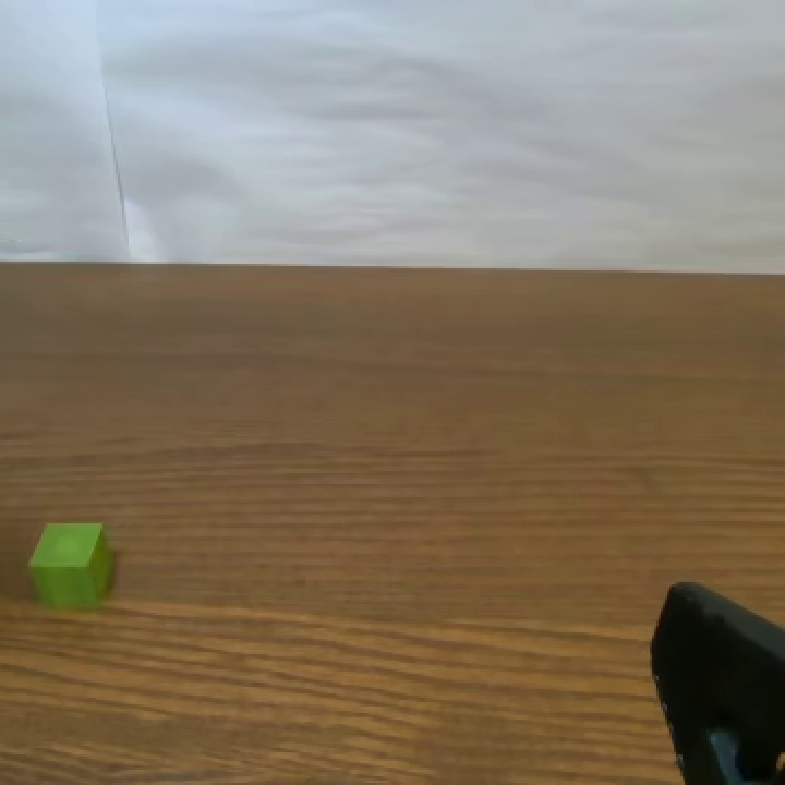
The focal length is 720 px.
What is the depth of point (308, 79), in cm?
56.2
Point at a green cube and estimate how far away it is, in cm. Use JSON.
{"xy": [70, 563], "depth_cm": 30.5}
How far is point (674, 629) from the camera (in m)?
0.093
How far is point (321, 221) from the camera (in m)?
0.623
